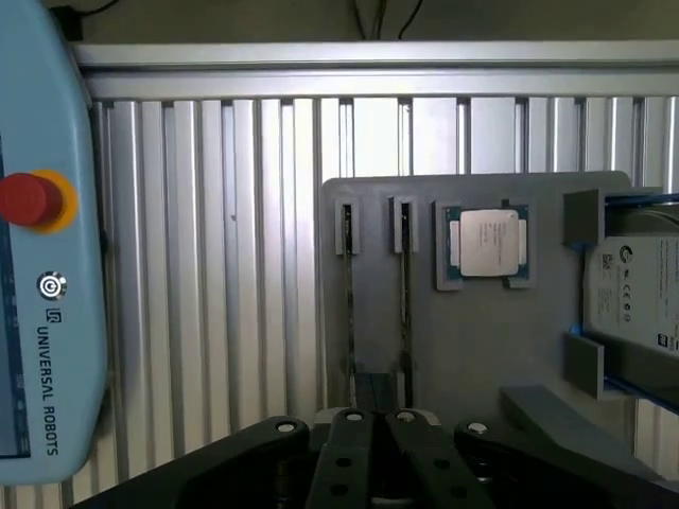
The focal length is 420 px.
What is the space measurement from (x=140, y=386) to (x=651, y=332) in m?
0.316

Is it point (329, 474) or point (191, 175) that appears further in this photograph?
point (191, 175)

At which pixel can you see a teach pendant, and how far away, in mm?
(42, 266), 245 mm

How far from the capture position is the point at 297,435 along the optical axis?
0.324 ft

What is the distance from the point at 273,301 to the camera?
291 millimetres

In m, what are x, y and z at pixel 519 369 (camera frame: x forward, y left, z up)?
(0.282, -0.123, -0.075)

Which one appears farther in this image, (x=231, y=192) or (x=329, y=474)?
(x=231, y=192)

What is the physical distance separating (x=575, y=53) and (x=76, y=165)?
32.7 centimetres

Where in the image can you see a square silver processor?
(488, 242)

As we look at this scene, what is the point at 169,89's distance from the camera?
0.282 m

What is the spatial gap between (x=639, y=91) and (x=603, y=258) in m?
0.126

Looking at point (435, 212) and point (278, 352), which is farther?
point (278, 352)

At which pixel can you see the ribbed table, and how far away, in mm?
(213,266), 289 mm

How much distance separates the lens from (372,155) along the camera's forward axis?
28.4 centimetres

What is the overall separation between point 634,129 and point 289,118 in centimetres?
24.1

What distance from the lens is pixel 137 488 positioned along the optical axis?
75mm

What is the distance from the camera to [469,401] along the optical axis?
11.14 inches

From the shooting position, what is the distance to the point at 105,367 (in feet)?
0.843

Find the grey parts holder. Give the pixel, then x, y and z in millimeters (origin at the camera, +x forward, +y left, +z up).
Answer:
[477,351], at (282, -94, -62)

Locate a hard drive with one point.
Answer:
(637,292)

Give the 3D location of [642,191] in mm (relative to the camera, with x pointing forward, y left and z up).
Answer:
(247, -181, 41)

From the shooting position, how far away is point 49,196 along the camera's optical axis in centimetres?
22.8
